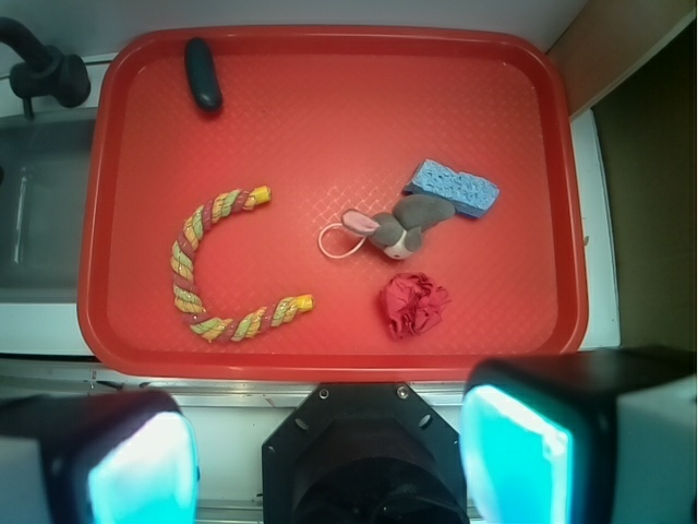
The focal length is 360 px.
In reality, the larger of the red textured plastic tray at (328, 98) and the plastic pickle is the red textured plastic tray.
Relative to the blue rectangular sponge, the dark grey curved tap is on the left in the image.
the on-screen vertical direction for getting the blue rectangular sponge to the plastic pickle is up
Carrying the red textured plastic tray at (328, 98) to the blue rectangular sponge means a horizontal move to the right in the frame.
